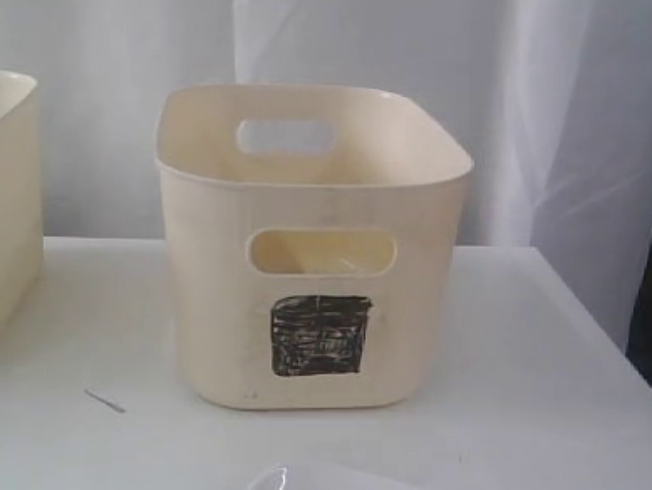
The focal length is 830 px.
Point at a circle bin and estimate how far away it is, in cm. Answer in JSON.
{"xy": [310, 257], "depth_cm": 63.2}
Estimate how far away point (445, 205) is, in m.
0.396
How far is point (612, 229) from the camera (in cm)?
71.2
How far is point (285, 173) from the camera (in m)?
0.606
